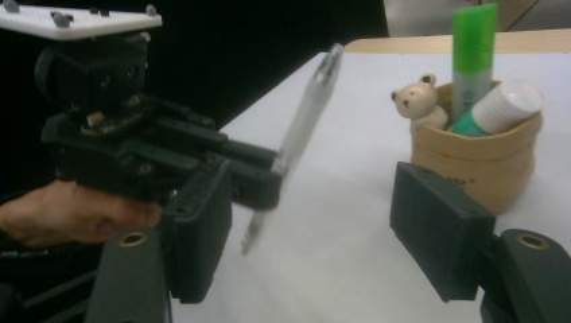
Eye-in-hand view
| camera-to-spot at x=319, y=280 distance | 9 inches |
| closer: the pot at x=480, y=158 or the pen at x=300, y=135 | the pen |
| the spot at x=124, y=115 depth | 7 inches |
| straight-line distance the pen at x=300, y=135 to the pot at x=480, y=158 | 5 inches |
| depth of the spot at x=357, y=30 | 52 inches |
